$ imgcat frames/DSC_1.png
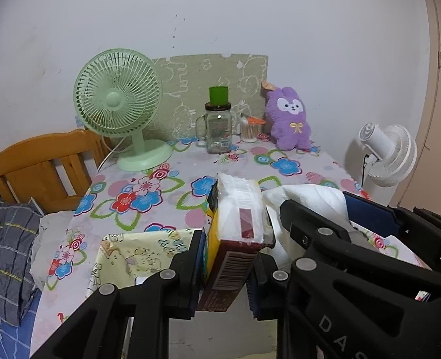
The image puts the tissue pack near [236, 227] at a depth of 2.9 in.
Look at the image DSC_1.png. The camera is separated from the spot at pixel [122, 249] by 8.4 in.
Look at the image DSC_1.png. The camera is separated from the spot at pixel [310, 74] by 23.7 in.
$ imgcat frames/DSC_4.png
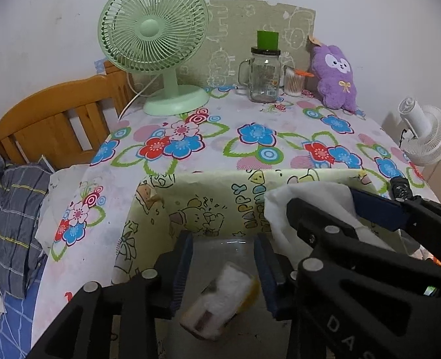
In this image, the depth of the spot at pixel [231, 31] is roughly 18.0 in.
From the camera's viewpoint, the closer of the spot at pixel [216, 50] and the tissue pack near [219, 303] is the tissue pack near [219, 303].
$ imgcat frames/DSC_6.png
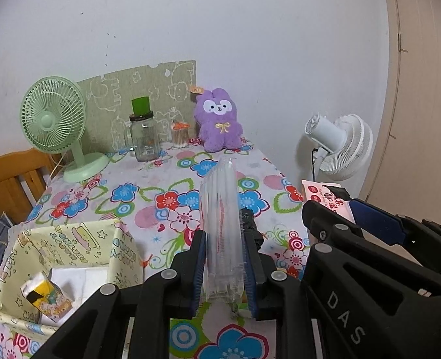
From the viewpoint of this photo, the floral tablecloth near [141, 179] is 19.3 in away.
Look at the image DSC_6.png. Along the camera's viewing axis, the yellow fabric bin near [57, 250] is 8.4 in out.
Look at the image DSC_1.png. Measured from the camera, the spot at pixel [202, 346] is 6.8 in away.
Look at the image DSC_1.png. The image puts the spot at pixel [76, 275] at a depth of 9.7 in.
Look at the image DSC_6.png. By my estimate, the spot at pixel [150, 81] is 22.9 in from the camera.
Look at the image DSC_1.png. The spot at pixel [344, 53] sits 21.8 in from the camera.
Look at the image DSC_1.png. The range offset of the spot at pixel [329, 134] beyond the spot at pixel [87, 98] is 15.9 in.
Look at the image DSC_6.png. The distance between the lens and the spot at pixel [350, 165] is 24.1 in.
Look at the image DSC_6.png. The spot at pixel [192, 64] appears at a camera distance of 23.1 in.
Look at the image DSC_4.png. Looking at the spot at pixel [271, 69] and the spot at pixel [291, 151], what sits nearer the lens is the spot at pixel [291, 151].
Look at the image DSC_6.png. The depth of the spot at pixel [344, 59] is 26.6 in.
